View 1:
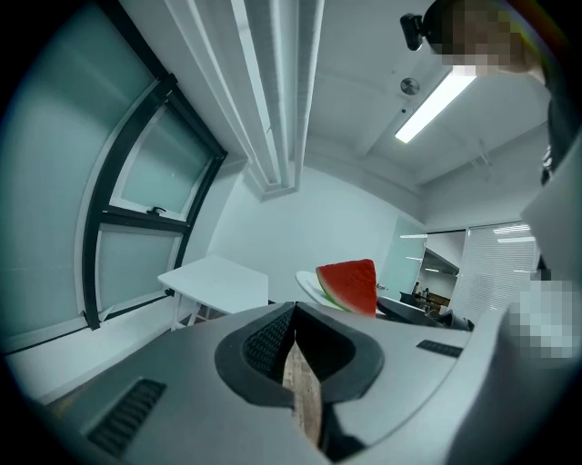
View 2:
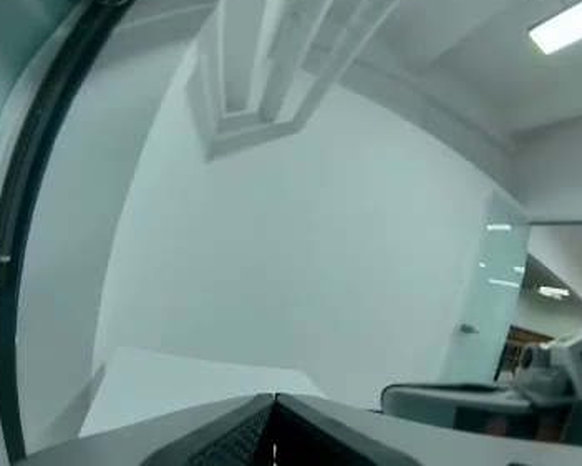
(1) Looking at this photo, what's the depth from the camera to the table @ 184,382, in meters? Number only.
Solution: 0.496
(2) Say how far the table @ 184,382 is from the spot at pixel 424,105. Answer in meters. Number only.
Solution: 2.552
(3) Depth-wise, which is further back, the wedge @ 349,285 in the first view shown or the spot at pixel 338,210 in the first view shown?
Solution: spot at pixel 338,210 in the first view shown
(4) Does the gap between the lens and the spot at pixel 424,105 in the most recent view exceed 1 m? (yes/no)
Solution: Yes
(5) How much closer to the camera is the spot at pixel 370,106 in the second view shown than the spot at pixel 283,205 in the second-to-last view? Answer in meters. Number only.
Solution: 0.358
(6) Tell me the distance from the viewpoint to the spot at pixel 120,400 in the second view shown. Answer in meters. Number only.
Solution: 0.349
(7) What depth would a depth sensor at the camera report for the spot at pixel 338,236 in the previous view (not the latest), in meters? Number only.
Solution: 2.097
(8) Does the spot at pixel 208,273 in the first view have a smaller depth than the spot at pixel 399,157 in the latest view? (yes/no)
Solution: Yes
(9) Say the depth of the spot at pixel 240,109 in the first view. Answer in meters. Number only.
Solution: 0.822
